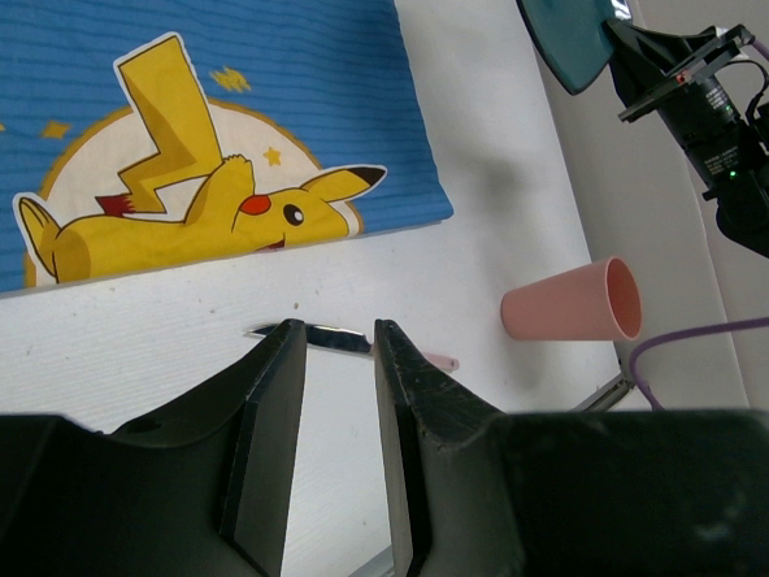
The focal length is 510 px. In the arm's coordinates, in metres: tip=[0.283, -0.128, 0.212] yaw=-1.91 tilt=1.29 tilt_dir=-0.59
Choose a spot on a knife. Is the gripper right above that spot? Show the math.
Knife: pixel (329, 337)
Going straight down, the gripper lands at: (120, 382)
Error right in the image ≈ 0.155 m
Error up in the image ≈ 0.045 m
Image right, in the arm's axes = (cos(yaw), sin(yaw)) = (cos(-1.91), sin(-1.91)) = (-0.333, -0.943)
Image up, in the arm's axes = (-sin(yaw), cos(yaw)) = (0.943, -0.333)
Move = error right × image right + error up × image up = 0.155 × (-0.333, -0.943) + 0.045 × (0.943, -0.333) = (-0.009, -0.161) m
New position = tip + move = (0.283, -0.128) + (-0.009, -0.161) = (0.274, -0.289) m
Distance to move = √((-0.009)² + (-0.161)²) = 0.161 m
Lined up (within 0.02 m)? 0.161 ≥ 0.02, so no
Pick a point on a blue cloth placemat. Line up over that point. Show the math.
Blue cloth placemat: pixel (150, 109)
Going straight down, the gripper lands at: (120, 382)
Error right in the image ≈ -0.007 m, after correcting for the viewing angle (in raw pixels, the point is right of the landing spot)
Error up in the image ≈ 0.181 m
Image right, in the arm's axes = (cos(yaw), sin(yaw)) = (cos(-1.91), sin(-1.91)) = (-0.333, -0.943)
Image up, in the arm's axes = (-sin(yaw), cos(yaw)) = (0.943, -0.333)
Move = error right × image right + error up × image up = -0.007 × (-0.333, -0.943) + 0.181 × (0.943, -0.333) = (0.173, -0.054) m
New position = tip + move = (0.283, -0.128) + (0.173, -0.054) = (0.456, -0.182) m
Distance to move = √(0.173² + (-0.054)²) = 0.181 m
Already lined up (within 0.02 m)? 0.181 ≥ 0.02, so no
